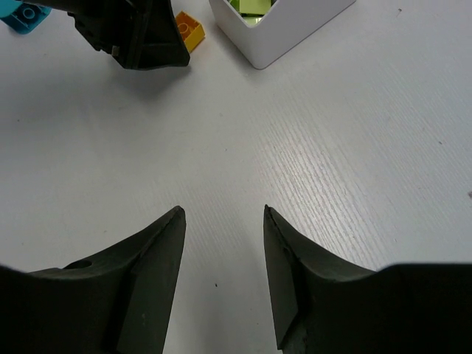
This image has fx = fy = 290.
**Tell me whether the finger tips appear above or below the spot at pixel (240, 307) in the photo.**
above

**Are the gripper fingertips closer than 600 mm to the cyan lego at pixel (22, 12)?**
yep

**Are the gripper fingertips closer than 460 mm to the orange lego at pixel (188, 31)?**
yep

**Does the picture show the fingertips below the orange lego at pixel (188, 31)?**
yep

